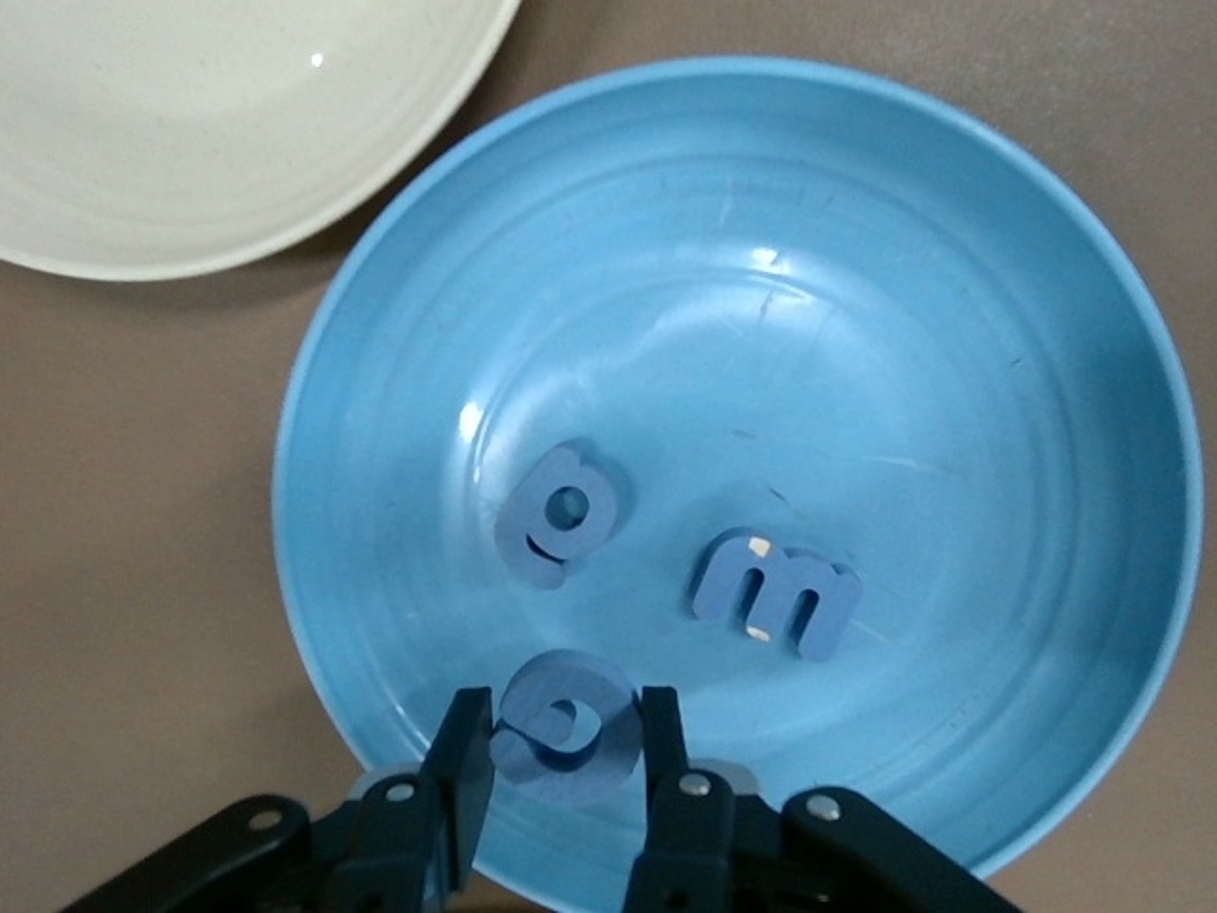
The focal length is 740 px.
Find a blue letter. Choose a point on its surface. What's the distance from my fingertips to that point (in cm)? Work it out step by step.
Where the fingertips would meet: at (564, 727), depth ≈ 16.4 cm
Blue letter: at (558, 719), depth ≈ 15.3 cm
Ahead = object depth − fingertip depth = 15.3 − 16.4 = -1.1 cm
Right of the fingertips ≈ -0.1 cm
Down from the fingertips ≈ -0.6 cm
Straight-line distance = √(ahead² + right² + down²) = √((-1.1)² + (-0.1)² + (-0.6)²) = 1.3 cm
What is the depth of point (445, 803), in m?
0.121
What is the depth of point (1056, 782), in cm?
16.6
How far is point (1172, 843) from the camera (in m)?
0.192
